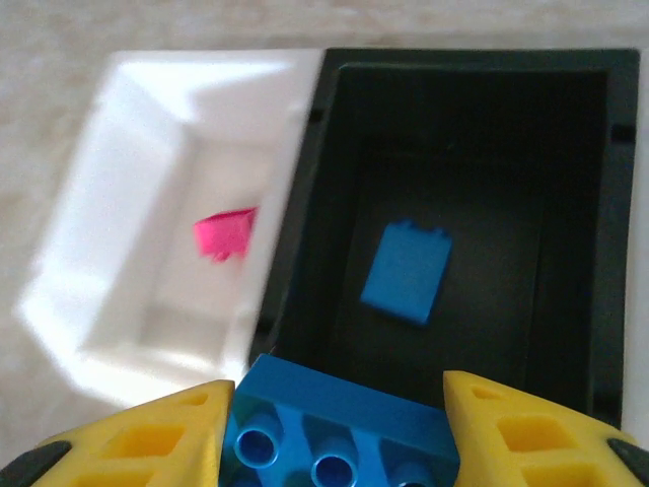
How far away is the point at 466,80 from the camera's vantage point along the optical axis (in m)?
0.162

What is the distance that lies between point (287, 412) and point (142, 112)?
0.207 meters

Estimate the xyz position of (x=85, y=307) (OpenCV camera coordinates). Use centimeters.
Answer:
(-12.7, 3.2, 21.1)

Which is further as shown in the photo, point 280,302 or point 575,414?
point 280,302

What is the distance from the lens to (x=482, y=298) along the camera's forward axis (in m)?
0.202

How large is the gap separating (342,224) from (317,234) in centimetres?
3.3

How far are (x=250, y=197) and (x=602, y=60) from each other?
0.621ft

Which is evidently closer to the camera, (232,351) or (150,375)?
(232,351)

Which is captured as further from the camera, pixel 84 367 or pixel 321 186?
pixel 84 367

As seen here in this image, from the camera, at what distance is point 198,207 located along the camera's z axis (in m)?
0.264

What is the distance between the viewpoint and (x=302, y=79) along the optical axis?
17.6 centimetres

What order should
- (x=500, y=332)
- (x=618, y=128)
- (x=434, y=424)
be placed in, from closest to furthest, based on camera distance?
1. (x=434, y=424)
2. (x=618, y=128)
3. (x=500, y=332)

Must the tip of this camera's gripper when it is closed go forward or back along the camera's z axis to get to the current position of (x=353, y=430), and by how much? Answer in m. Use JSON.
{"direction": "back", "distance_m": 0.017}

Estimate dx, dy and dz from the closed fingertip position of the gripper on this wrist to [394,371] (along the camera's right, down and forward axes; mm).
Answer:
(35, 28, 111)

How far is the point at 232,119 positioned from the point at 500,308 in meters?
0.183

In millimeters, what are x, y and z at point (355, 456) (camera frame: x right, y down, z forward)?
(6, 40, 77)

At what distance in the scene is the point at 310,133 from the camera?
0.167 m

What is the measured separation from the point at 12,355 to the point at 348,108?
0.285 metres

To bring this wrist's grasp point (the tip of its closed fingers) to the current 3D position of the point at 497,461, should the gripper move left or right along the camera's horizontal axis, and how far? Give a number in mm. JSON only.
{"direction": "right", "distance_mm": 25}

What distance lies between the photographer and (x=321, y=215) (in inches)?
6.82

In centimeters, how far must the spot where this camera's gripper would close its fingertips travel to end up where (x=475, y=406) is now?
3.4

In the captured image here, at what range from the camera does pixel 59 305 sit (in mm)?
196

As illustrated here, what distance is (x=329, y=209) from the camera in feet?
0.592

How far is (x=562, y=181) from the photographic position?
179 millimetres

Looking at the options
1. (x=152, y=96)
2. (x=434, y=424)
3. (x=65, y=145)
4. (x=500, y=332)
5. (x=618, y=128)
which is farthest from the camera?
(x=65, y=145)

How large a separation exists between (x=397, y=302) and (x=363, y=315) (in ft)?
0.127

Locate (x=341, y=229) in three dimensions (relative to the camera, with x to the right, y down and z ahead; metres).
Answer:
(0.008, -0.009, 0.204)
